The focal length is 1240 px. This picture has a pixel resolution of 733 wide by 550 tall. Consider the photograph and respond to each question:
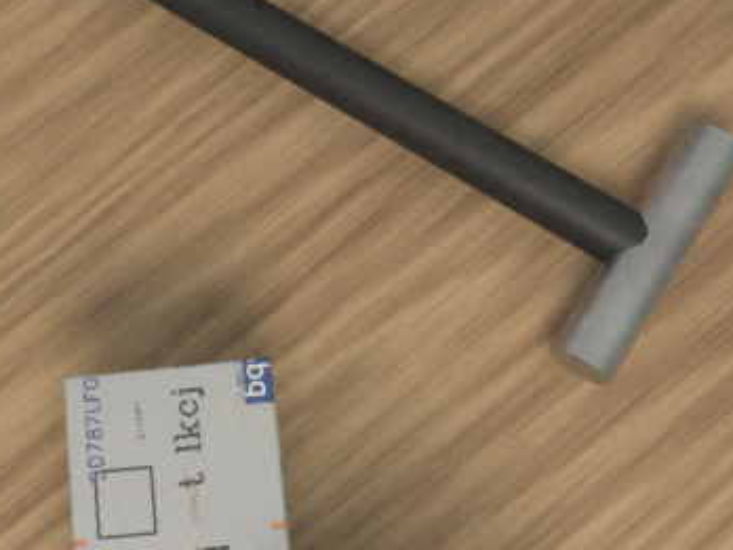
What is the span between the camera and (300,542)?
1.612ft

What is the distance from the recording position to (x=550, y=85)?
1.782ft

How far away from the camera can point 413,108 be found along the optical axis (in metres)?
0.511

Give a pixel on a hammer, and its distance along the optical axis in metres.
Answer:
(449, 140), 0.509 metres

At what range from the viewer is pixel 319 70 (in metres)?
0.515

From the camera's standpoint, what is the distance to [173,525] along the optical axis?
0.414 m
